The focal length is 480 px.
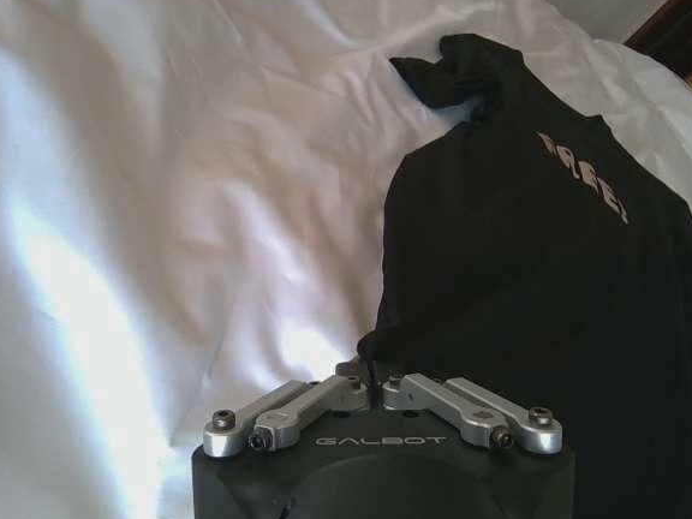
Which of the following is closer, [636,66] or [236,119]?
[236,119]

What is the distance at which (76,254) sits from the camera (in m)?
0.20

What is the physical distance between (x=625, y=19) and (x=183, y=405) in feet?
13.21

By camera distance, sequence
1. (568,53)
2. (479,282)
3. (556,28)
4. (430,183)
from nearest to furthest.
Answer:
(479,282), (430,183), (568,53), (556,28)

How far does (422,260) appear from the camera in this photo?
30.7 centimetres

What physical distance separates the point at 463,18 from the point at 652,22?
328.8 centimetres

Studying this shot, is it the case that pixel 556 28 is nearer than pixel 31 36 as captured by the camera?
No

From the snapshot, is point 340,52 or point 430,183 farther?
point 340,52

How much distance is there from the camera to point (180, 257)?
229mm

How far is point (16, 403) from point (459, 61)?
547 millimetres

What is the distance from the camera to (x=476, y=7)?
80.6 cm

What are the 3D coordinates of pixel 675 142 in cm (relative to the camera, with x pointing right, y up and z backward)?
(74.9, 26.6, -107.6)

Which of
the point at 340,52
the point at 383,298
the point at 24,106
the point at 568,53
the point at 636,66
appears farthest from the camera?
the point at 636,66

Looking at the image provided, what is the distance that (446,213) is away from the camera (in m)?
0.35

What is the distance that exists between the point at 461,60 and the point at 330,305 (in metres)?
0.42

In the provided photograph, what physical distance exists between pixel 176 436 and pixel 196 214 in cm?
11.0

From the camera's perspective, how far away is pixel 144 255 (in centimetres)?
21.7

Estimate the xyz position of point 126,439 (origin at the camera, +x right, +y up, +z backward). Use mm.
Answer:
(-87, -71, -185)

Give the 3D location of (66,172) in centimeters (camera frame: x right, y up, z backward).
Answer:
(-12.3, 3.8, -20.6)

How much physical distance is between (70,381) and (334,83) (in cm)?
30.6

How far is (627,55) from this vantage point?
4.953 ft

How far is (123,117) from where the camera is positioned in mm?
241

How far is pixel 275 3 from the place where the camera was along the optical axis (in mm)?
409
